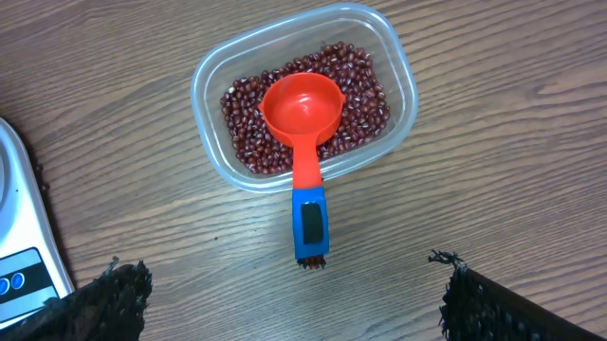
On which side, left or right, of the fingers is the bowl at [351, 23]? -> Right, no doubt.
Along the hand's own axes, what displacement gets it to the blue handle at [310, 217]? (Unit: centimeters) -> Move the gripper 0.6 cm right, 4.0 cm down and 9.7 cm forward.
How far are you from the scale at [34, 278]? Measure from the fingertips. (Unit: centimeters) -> Estimated at 30.8 cm.
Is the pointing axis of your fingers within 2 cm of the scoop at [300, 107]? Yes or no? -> Yes
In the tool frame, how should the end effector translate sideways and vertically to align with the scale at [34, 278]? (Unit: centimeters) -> To center the scale at [34, 278] on the tool axis, the gripper moves 24.1 cm left and 13.4 cm down.
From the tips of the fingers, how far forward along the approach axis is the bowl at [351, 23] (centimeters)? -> 18.8 cm ahead.
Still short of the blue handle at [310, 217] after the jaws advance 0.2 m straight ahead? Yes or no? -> No
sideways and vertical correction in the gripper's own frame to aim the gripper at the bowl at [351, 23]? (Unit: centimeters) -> In the tool frame, pointing the fingers straight at the bowl at [351, 23] calls for a shift of 3.7 cm right and 7.5 cm up.
